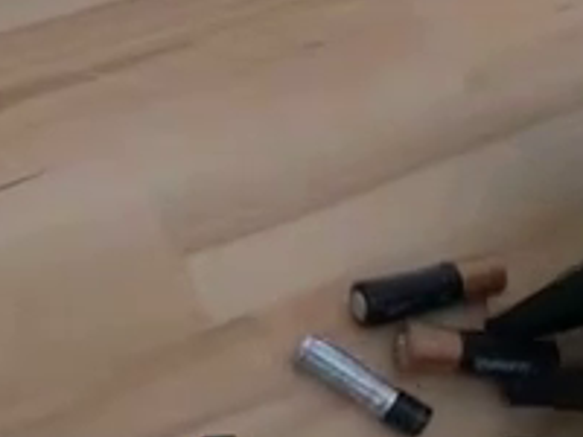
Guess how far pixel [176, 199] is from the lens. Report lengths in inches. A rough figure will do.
11 in.
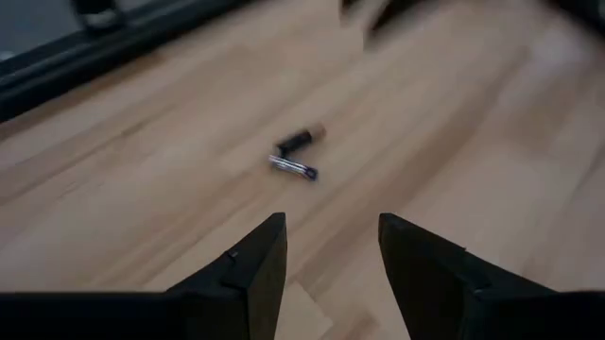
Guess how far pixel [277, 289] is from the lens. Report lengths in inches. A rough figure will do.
3 in.
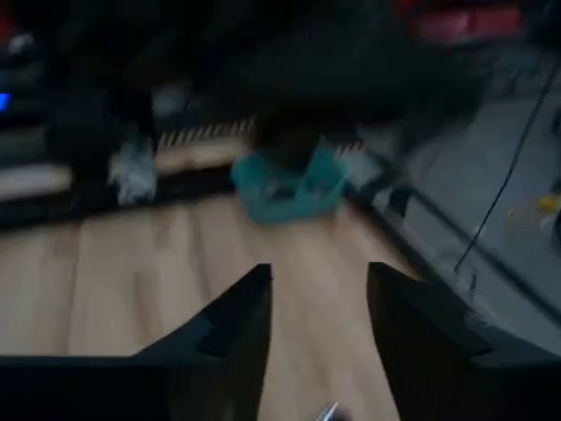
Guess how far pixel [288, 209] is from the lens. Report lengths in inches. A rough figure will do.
21 in.
